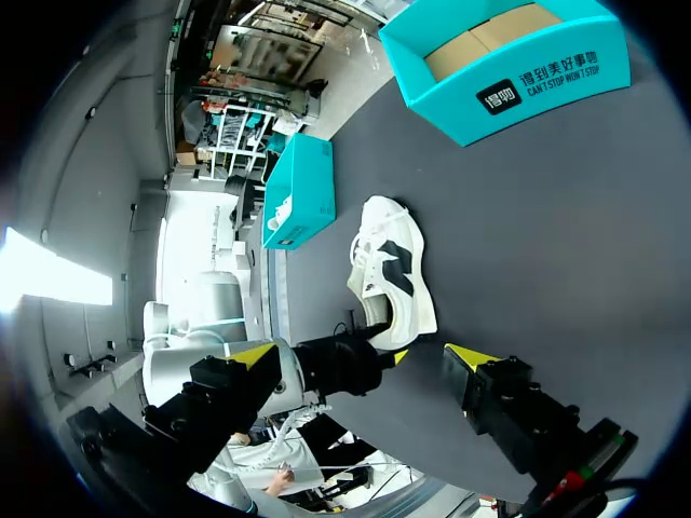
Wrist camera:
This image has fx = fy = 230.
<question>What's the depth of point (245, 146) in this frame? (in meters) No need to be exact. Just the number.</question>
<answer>3.39</answer>
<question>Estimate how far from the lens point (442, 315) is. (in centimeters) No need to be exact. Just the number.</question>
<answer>36</answer>
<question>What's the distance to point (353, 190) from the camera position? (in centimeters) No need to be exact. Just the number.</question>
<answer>58</answer>
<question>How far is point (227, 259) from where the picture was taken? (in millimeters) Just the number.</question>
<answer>3760</answer>
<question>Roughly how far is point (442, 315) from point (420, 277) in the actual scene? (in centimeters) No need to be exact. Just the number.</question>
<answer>7</answer>
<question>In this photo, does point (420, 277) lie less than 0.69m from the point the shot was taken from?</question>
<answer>yes</answer>
